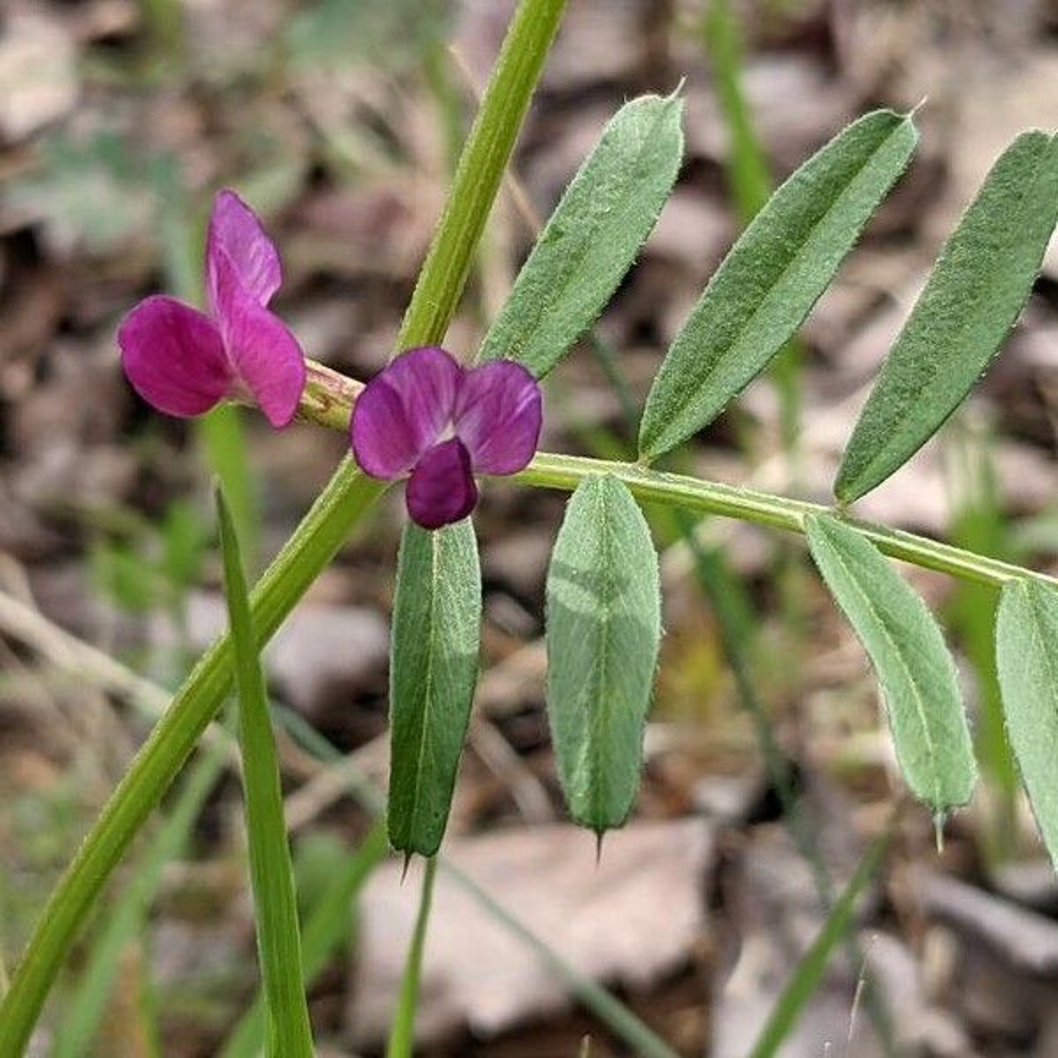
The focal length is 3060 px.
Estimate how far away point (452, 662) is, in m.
0.19
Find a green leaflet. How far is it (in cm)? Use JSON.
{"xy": [600, 649], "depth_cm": 18.6}
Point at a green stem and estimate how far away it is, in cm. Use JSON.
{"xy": [769, 515], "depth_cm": 19.3}
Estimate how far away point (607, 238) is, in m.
0.20
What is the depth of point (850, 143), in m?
0.20
